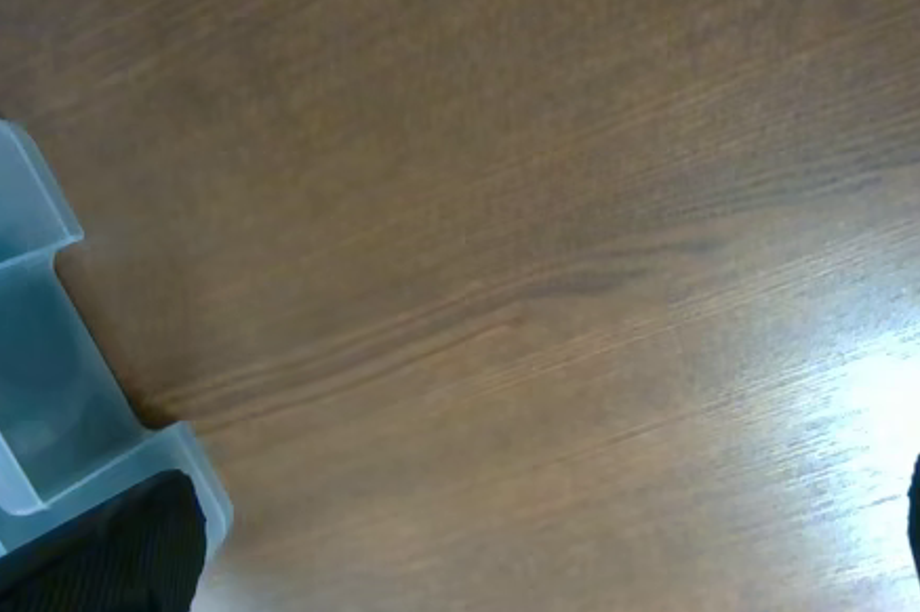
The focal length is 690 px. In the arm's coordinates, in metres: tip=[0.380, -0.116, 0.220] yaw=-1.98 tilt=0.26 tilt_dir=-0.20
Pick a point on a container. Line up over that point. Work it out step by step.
Container: pixel (11, 440)
Spot straight below the gripper: (556, 248)
Offset right in the image ~ -0.206 m
Offset up in the image ~ -0.064 m
Image right, in the arm's axes = (cos(yaw), sin(yaw)) = (cos(-1.98), sin(-1.98)) = (-0.398, -0.917)
Image up, in the arm's axes = (-sin(yaw), cos(yaw)) = (0.917, -0.398)
Move = offset right * image right + offset up * image up = -0.206 * (-0.398, -0.917) + (-0.064) * (0.917, -0.398) = (0.023, 0.214) m
Target = tip + move = (0.380, -0.116) + (0.023, 0.214) = (0.403, 0.098) m
Distance to move = sqrt(0.023**2 + 0.214**2) = 0.215 m
Already lined up (within 0.02 m)? 0.215 >= 0.02, so no
